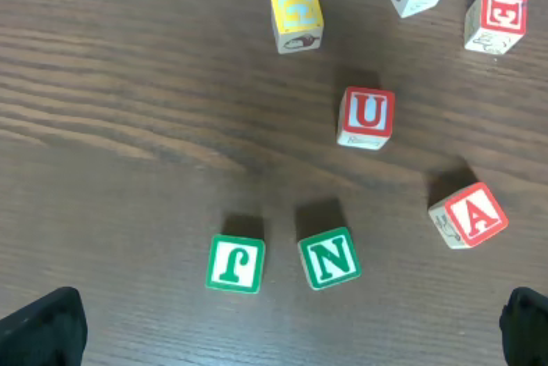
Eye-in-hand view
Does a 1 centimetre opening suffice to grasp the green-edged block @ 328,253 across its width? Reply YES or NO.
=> NO.
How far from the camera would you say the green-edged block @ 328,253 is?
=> Close to 26 centimetres.
